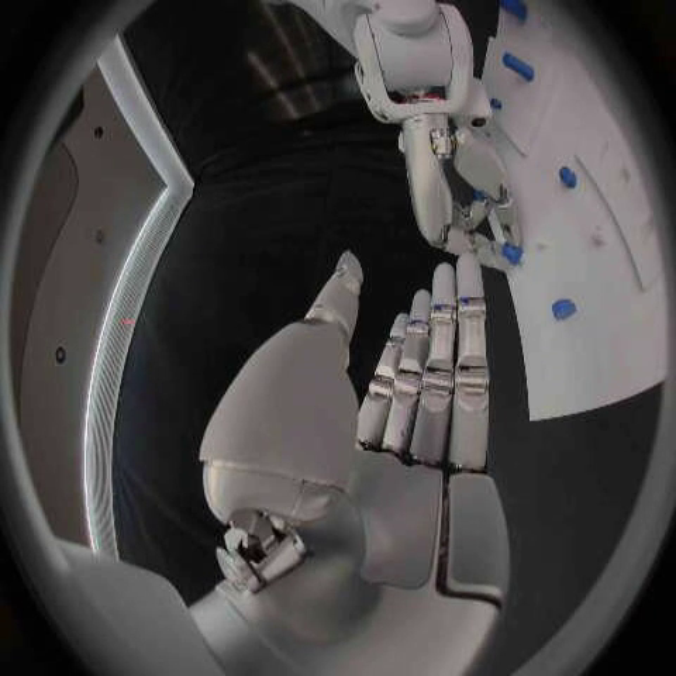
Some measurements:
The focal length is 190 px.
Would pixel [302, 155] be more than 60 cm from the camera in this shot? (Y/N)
Y.
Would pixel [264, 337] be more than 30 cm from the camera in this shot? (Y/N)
Y.
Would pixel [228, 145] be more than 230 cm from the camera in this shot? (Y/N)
N.
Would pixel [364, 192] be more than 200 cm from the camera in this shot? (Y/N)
N.
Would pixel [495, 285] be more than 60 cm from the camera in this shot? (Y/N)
N.
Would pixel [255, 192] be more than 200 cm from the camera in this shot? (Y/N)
N.
